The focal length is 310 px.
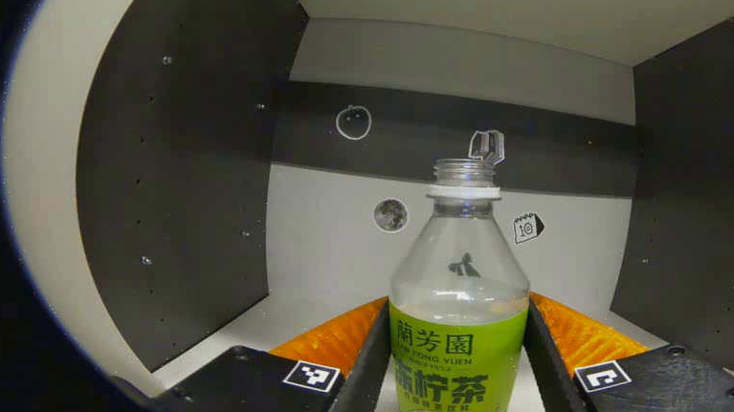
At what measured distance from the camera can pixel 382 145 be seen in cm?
33.4

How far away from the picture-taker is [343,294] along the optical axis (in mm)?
374

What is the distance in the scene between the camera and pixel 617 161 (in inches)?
11.29

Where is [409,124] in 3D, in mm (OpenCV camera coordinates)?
(45, -102, 325)

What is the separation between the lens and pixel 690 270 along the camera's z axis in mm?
174

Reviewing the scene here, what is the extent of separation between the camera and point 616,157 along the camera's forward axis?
28.6 centimetres

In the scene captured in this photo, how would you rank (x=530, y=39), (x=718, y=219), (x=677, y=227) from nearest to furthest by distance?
(x=718, y=219) → (x=677, y=227) → (x=530, y=39)

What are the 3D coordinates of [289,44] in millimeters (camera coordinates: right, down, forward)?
(-108, -209, 314)

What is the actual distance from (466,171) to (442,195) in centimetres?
1.4

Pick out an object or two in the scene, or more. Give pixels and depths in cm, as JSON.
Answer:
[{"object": "bottle", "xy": [458, 349], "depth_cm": 9.9}]

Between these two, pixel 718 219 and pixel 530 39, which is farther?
pixel 530 39

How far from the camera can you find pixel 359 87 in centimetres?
32.8

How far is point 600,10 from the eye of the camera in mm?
180

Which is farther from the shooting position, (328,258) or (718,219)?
(328,258)

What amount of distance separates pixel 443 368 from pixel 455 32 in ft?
1.224

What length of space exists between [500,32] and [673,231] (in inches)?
13.71

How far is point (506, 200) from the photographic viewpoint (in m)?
0.321

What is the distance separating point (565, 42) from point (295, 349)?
427 millimetres
